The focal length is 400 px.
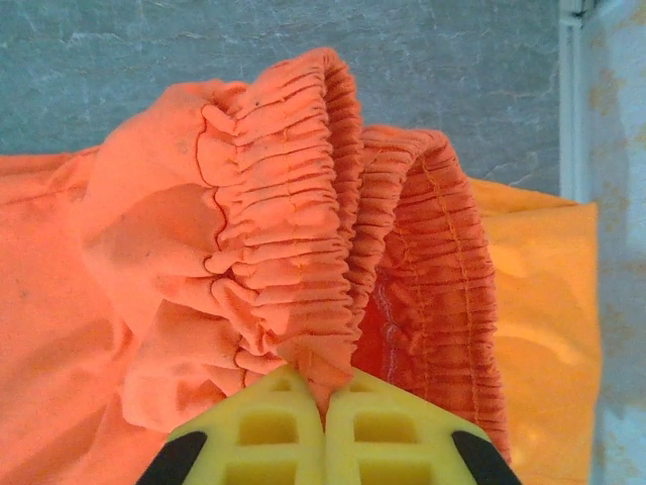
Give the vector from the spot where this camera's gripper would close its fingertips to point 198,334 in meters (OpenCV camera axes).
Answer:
(-0.038, -0.007, 0.022)

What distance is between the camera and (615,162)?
451 mm

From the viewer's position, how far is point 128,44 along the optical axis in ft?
1.09

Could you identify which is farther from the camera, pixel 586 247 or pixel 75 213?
pixel 586 247

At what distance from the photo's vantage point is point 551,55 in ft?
1.40

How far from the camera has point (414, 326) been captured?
0.14 metres

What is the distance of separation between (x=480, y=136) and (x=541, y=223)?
0.343ft

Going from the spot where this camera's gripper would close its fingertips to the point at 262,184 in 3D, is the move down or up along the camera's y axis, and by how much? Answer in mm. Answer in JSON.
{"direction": "up", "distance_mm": 48}

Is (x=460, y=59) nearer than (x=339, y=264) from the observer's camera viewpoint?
No

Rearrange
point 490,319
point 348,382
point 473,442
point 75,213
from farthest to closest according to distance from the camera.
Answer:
point 75,213, point 490,319, point 348,382, point 473,442

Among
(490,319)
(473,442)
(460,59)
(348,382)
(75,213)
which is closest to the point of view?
(473,442)

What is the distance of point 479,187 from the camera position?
37.8 centimetres

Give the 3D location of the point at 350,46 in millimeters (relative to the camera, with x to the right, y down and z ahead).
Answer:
(23, -184, 376)

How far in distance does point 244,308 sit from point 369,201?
41mm

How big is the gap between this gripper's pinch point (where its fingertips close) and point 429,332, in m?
0.06

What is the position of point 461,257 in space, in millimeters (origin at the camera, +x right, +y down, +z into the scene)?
(45, 6, 133)

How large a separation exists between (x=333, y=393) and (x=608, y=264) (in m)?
0.49

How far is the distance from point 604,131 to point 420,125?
25.5 cm

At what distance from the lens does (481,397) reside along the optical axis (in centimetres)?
12.7

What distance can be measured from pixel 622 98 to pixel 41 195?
0.59m

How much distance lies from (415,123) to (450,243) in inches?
10.95

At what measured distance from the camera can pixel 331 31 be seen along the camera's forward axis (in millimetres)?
373

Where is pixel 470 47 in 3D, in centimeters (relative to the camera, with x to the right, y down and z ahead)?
(14.9, -19.7, 40.5)

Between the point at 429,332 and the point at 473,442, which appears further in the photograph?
the point at 429,332

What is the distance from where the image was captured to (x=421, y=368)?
0.464ft

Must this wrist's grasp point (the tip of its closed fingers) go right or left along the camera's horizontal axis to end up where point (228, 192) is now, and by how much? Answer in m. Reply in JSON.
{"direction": "left", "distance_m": 0.026}

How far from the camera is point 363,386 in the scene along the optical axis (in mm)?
80
